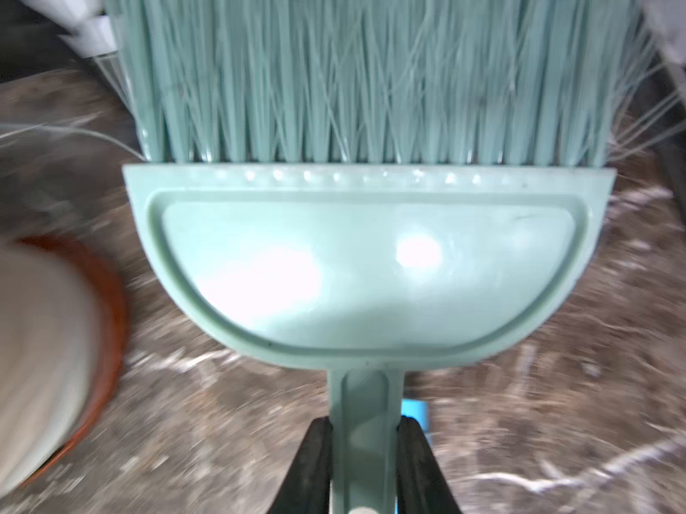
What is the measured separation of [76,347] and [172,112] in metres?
0.259

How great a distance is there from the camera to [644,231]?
229mm

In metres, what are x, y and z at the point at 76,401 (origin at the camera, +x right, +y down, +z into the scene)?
(-0.207, 0.105, 0.235)

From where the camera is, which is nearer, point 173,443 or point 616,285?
point 616,285

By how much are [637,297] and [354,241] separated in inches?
10.99

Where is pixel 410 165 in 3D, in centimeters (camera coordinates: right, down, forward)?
(1.7, -2.1, 7.1)

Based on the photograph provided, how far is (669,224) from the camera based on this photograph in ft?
0.744

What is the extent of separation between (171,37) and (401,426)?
0.359ft

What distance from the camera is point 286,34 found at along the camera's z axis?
0.221 ft

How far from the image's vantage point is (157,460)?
260 mm

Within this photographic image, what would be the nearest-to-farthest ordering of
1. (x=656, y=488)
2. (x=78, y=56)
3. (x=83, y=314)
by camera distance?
(x=656, y=488)
(x=83, y=314)
(x=78, y=56)

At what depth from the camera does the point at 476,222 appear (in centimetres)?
7.2

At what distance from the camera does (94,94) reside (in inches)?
15.40

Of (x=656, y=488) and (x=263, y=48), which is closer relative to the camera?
(x=263, y=48)

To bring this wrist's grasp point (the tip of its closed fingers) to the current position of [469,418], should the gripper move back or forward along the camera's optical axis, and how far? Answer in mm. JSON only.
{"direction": "forward", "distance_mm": 127}

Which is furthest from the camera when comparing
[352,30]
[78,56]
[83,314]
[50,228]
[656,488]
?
[78,56]

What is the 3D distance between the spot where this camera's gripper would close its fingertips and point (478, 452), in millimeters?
179

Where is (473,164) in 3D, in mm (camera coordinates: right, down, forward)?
(33, -21, 70)

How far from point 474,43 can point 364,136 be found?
0.102 feet

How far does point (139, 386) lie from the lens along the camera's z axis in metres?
0.281

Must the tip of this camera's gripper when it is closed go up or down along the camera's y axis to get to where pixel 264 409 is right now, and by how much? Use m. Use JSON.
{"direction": "down", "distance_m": 0.071}

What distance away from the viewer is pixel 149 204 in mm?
77

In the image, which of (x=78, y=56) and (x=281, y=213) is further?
(x=78, y=56)

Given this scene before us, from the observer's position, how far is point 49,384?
0.220 meters

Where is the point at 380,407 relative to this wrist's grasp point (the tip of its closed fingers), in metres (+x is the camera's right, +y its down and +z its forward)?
(0.005, -0.012, -0.011)

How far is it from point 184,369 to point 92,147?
283mm

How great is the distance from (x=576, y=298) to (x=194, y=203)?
0.280m
